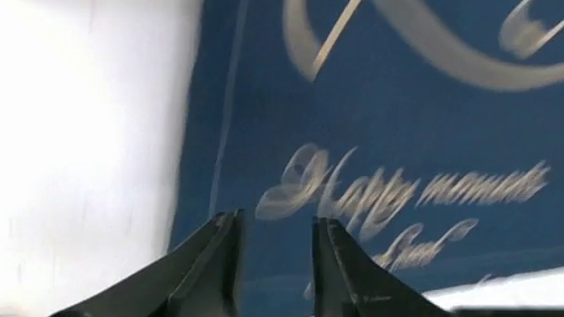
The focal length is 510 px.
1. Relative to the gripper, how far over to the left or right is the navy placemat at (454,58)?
About 3.3 inches right, I think.
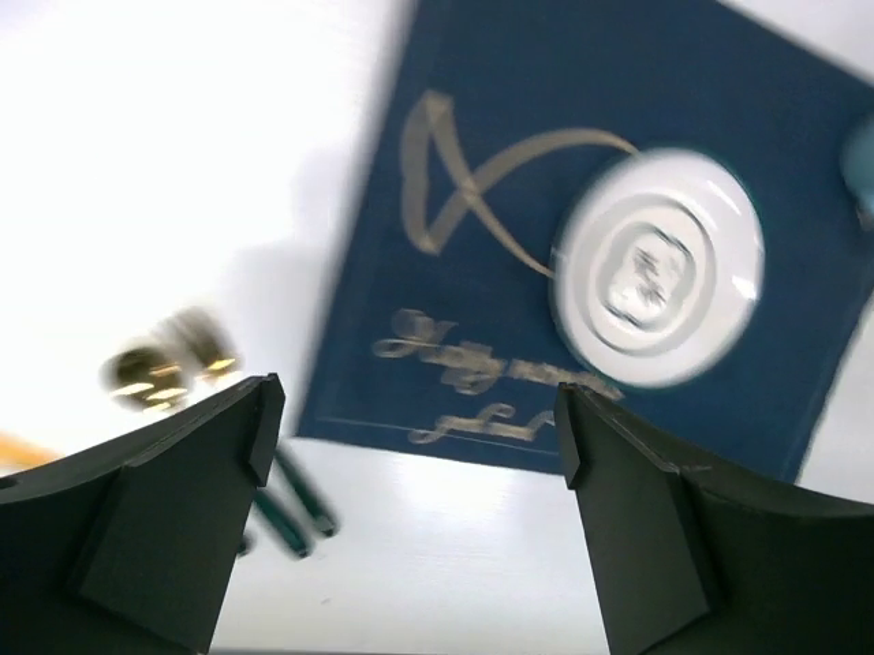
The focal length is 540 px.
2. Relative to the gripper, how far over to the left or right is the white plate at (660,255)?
About 6.8 inches right, I think.
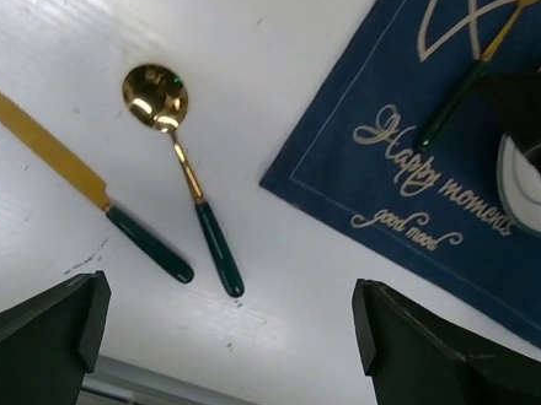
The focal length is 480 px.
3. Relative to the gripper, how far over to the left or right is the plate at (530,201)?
About 10.3 inches right, I think.
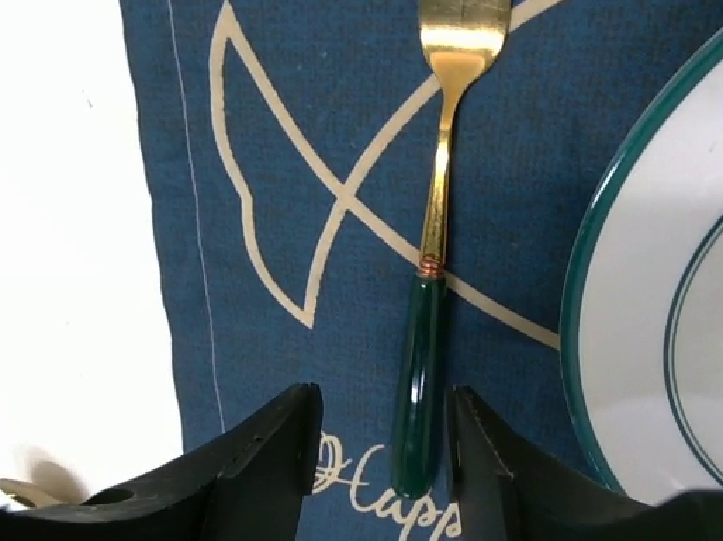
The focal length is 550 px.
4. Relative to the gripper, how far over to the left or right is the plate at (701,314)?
About 3.3 inches right, I think.
